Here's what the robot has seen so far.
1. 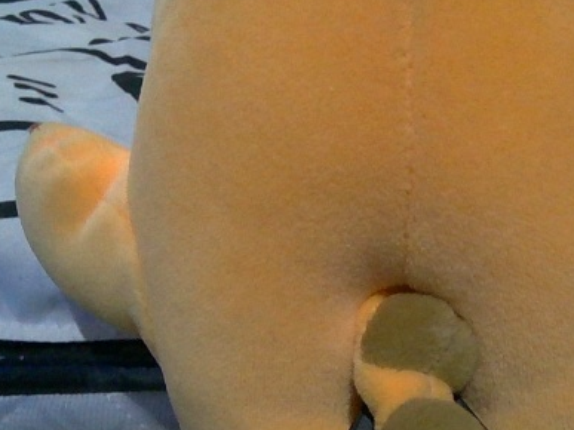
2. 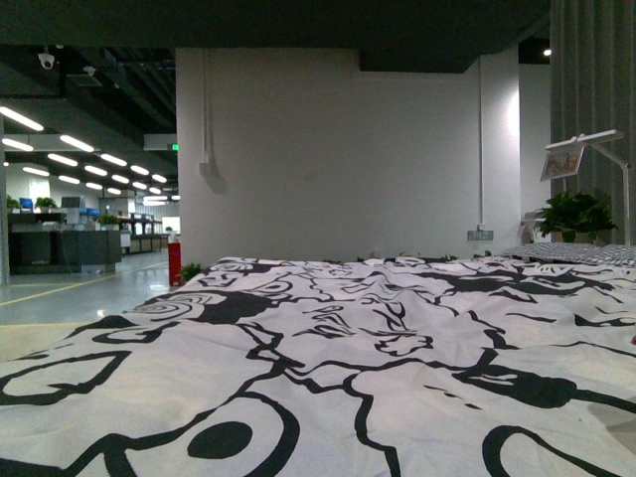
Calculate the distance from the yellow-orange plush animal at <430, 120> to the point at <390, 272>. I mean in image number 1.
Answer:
2.2 cm
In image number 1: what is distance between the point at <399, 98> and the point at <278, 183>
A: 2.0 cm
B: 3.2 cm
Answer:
A
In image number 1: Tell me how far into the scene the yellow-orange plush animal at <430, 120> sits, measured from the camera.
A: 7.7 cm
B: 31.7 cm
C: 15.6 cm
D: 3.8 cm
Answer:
A
